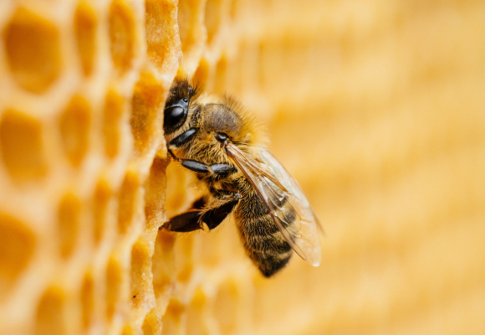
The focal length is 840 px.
Prompt: What is the true length of the honey bee at (238, 180), not its size in pixels (meters)? Leave out the unit.
Response: 0.013

Prompt: I'd like the distance from the camera to the honey bee at (238, 180). [meters] Leave out the unit.
Response: 0.047

